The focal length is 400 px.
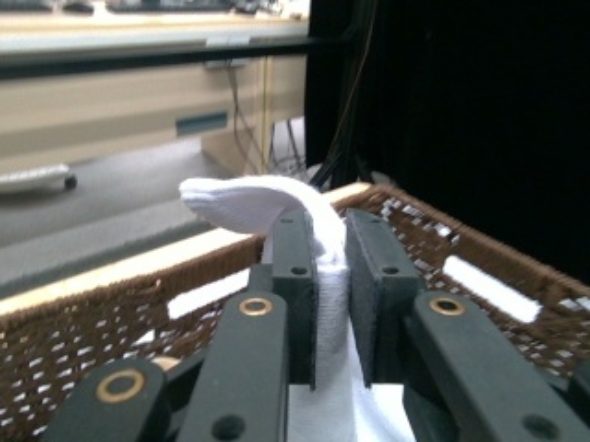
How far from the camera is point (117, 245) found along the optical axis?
1.46 metres

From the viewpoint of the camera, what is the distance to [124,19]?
1.21 meters

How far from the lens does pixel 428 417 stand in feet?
0.22

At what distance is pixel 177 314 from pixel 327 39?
128.4 cm

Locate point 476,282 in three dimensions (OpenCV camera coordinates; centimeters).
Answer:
(15.6, 5.3, 34.6)

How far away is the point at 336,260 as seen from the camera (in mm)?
112

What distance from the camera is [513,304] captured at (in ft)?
1.05

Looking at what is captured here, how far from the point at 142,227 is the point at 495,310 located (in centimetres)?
145.3

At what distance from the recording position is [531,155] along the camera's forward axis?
3.778 ft

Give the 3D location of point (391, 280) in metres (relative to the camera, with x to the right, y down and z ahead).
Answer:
(0.019, 0.011, 0.077)

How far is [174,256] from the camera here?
492 millimetres

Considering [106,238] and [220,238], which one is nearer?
[220,238]

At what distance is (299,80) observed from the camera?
5.556 feet

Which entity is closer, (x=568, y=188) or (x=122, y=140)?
(x=568, y=188)

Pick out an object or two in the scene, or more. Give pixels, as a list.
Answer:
- sock (264, 201)

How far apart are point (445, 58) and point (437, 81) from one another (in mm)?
78

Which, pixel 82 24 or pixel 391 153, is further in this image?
pixel 391 153

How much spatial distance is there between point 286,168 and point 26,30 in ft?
3.77
